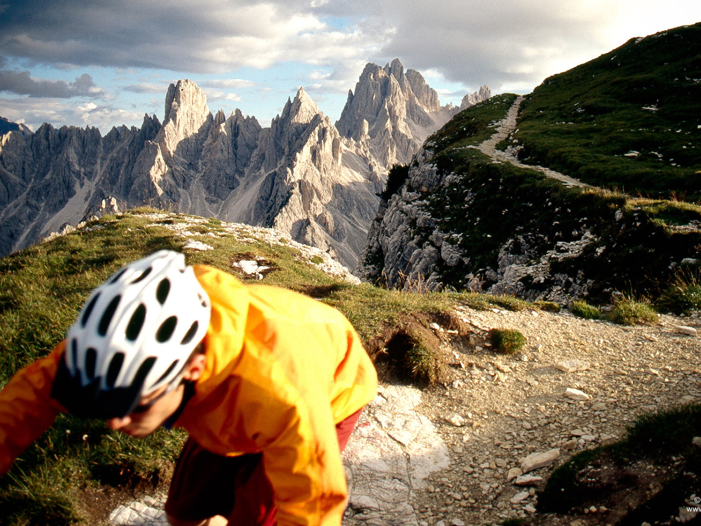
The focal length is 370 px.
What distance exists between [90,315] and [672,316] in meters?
12.7

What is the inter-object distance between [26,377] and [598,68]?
83004 mm

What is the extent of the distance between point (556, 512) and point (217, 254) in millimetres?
12419

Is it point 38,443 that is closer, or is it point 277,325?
point 277,325

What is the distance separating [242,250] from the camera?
14806 mm

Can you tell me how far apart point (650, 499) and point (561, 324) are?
247 inches

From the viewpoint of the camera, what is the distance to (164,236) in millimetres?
15029

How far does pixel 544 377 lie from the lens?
22.8 feet

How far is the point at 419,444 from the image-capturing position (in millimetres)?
5693

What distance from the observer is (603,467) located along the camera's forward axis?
4217 mm

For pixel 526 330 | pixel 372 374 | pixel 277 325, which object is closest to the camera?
pixel 277 325

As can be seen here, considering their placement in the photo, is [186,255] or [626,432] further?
[186,255]

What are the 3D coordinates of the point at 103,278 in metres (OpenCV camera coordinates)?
(-6.61, 0.42, 10.41)

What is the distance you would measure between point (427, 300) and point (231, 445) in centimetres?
772

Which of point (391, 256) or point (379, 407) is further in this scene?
point (391, 256)

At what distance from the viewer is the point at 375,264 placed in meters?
50.2

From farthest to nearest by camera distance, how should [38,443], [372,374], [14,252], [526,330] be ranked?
[14,252] → [526,330] → [38,443] → [372,374]

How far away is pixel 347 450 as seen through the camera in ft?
18.1

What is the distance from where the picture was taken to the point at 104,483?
14.5 ft

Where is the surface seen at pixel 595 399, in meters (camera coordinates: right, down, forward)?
(4.17, 2.33, 6.02)

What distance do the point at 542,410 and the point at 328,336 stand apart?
532 cm

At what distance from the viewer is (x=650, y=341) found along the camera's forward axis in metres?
7.95

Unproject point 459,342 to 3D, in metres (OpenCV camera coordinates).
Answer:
(2.47, 1.79, 8.14)
